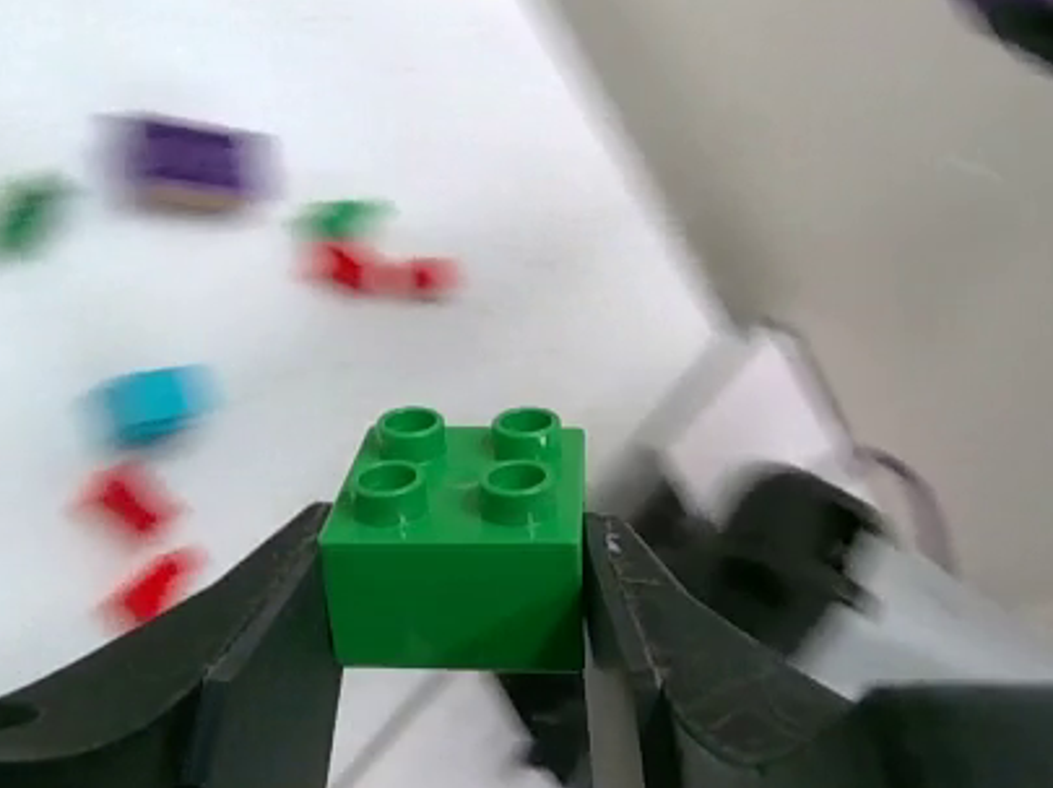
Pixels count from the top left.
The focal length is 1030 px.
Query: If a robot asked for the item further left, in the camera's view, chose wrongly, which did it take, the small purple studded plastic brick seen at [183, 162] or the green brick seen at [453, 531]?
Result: the green brick
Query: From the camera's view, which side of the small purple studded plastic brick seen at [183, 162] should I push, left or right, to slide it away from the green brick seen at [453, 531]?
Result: right
